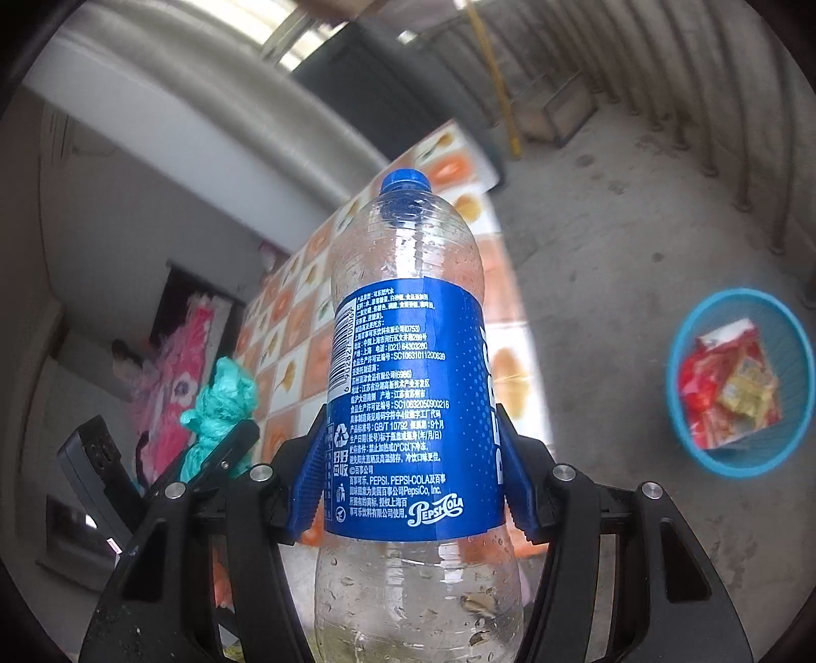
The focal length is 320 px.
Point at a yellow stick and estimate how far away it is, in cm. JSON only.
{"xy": [505, 106], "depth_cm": 91.2}
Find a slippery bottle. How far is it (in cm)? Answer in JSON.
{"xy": [417, 579], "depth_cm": 6.9}
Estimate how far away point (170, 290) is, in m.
2.20
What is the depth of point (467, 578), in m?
0.07
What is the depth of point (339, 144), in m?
0.81
